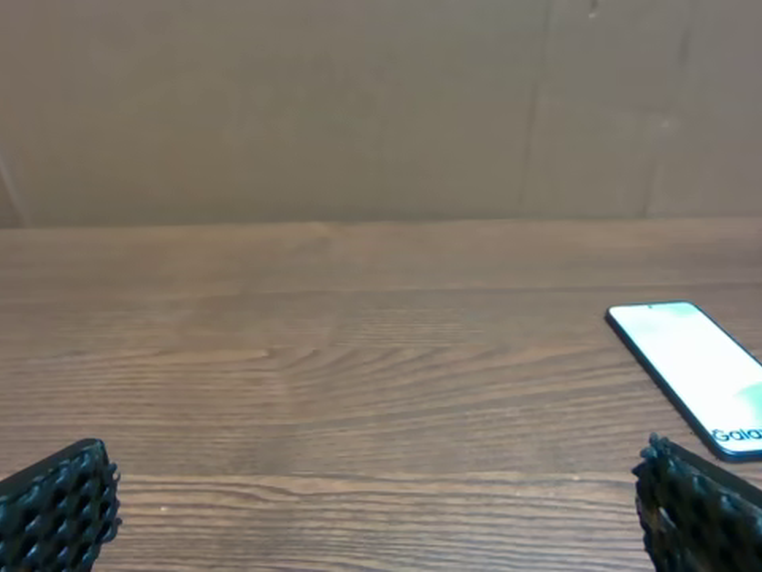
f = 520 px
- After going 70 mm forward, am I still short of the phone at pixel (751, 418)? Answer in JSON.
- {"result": true}
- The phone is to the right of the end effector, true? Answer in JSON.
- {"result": true}
